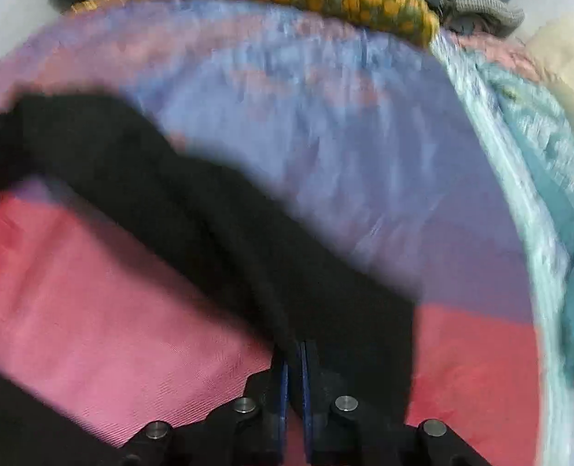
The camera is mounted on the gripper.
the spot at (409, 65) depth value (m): 0.447
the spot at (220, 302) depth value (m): 0.152
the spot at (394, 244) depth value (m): 0.200
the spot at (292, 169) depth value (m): 0.224
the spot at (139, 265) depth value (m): 0.156
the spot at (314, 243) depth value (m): 0.187
